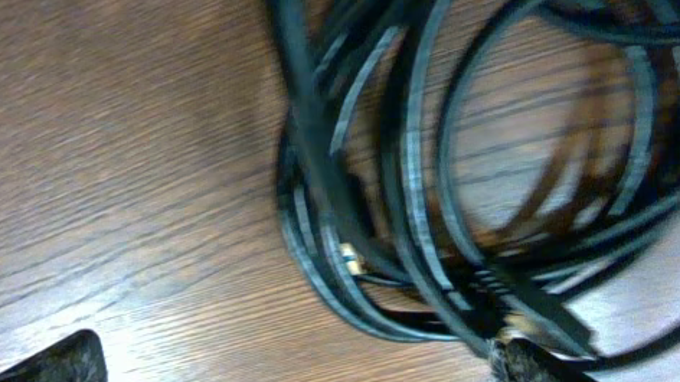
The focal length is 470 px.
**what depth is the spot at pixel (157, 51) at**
Looks like 0.135 metres.

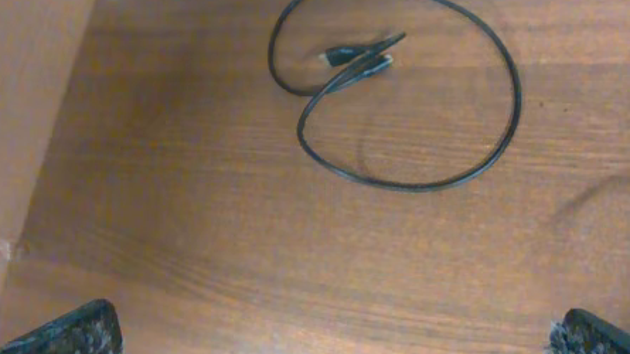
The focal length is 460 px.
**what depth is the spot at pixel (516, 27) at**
Looks like 0.432 metres.

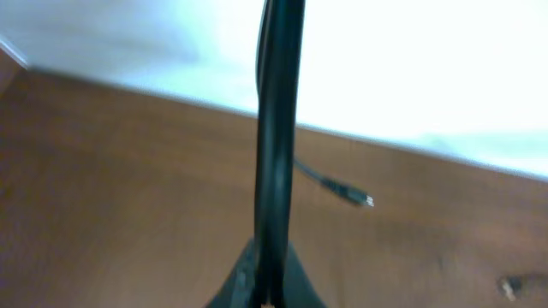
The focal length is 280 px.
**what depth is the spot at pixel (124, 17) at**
Looks like 0.412 metres.

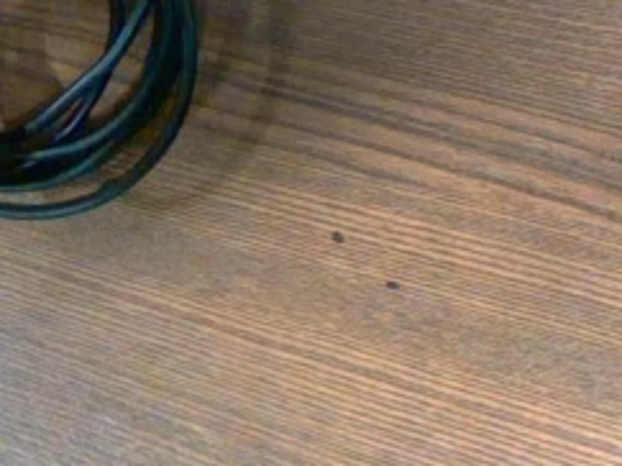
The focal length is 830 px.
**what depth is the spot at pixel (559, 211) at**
Looks like 0.279 metres.

